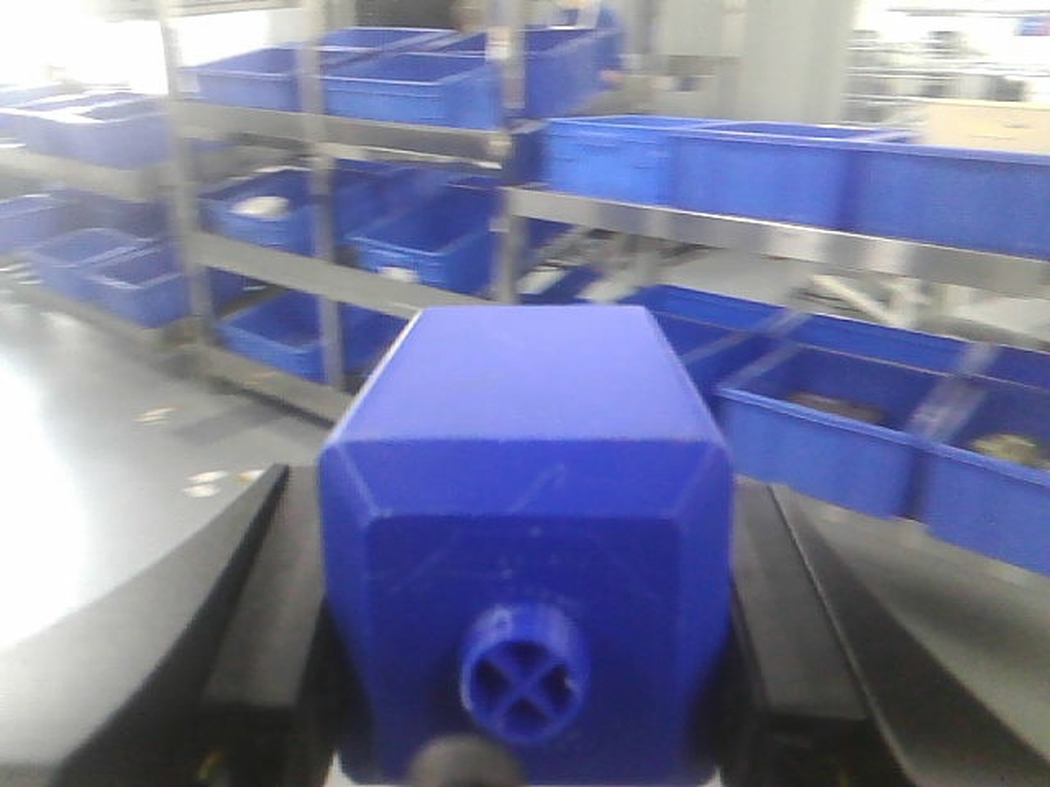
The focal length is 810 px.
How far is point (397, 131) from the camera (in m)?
2.03
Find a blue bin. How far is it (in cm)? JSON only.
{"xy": [840, 459], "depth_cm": 144.9}
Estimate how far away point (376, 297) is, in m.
2.17
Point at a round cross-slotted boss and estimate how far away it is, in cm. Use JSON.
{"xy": [527, 664], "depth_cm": 8.1}
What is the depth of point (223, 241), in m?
2.50
